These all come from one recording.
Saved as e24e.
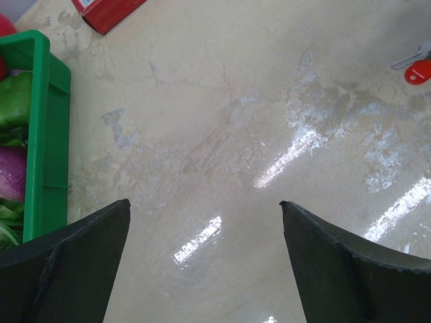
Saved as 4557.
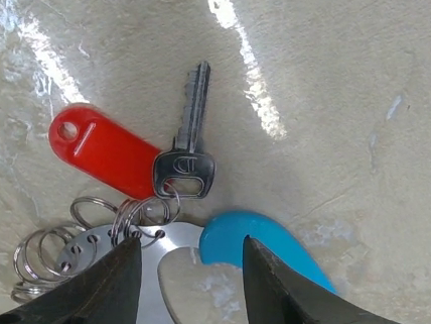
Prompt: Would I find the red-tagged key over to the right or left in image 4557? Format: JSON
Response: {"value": "left"}

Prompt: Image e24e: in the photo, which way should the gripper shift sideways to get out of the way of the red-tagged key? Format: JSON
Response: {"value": "left"}

